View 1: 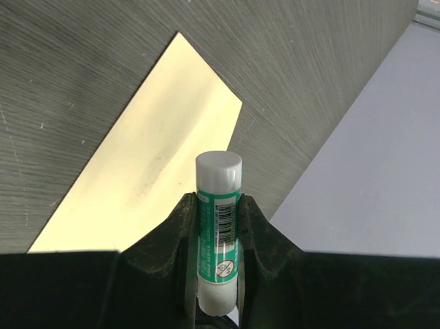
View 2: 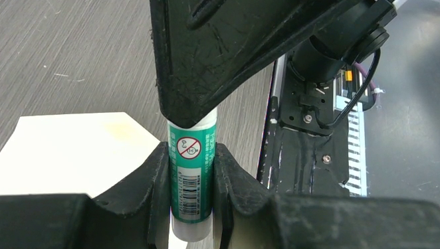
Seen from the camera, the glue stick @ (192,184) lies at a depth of twelve centimetres.
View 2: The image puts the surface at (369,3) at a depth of twenty-eight centimetres.
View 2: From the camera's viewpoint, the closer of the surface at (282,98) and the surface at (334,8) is the surface at (334,8).
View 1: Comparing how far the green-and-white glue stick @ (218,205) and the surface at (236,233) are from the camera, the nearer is the surface at (236,233).
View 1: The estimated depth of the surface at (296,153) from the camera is sixty-two centimetres.
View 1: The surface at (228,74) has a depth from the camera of thirty-two centimetres.
